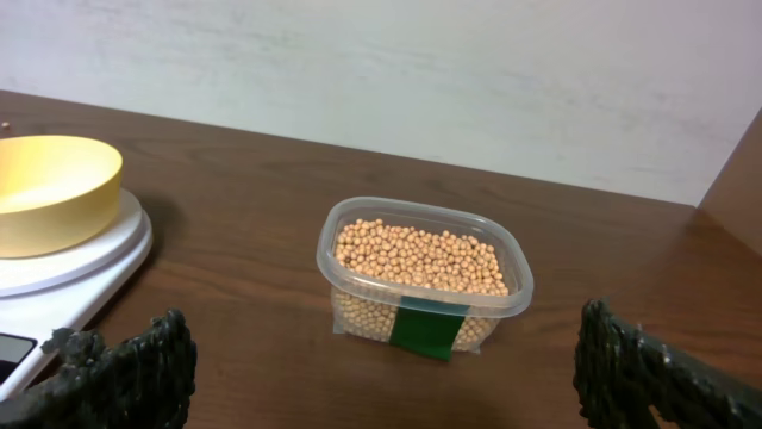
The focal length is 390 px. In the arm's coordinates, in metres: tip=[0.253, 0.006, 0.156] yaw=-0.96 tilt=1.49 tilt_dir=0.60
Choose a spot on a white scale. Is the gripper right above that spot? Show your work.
White scale: at (60, 285)
Spot straight below the gripper: below the picture
Gap right in the picture ≈ -0.207 m
Gap up in the picture ≈ 0.142 m
Picture right, in the arm's axes = (cos(yaw), sin(yaw)) = (cos(-0.96), sin(-0.96)) = (0.574, -0.819)
Picture up, in the arm's axes = (-sin(yaw), cos(yaw)) = (0.819, 0.574)
Move = gap right · picture right + gap up · picture up = -0.207 · (0.574, -0.819) + 0.142 · (0.819, 0.574) = (-0.003, 0.251) m
New position = tip + move = (0.253, 0.006) + (-0.003, 0.251) = (0.250, 0.257) m
Distance to move = √((-0.003)² + 0.251²) = 0.251 m
Lined up (within 0.02 m)? 0.251 ≥ 0.02, so no
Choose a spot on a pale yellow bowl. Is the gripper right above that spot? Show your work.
Pale yellow bowl: at (60, 168)
Spot straight below the gripper: below the picture
Gap right in the picture ≈ -0.254 m
Gap up in the picture ≈ 0.225 m
Picture right, in the arm's axes = (cos(yaw), sin(yaw)) = (cos(-0.96), sin(-0.96)) = (0.574, -0.819)
Picture up, in the arm's axes = (-sin(yaw), cos(yaw)) = (0.819, 0.574)
Move = gap right · picture right + gap up · picture up = -0.254 · (0.574, -0.819) + 0.225 · (0.819, 0.574) = (0.038, 0.337) m
New position = tip + move = (0.253, 0.006) + (0.038, 0.337) = (0.291, 0.343) m
Distance to move = √(0.038² + 0.337²) = 0.339 m
Lined up (within 0.02 m)? 0.339 ≥ 0.02, so no
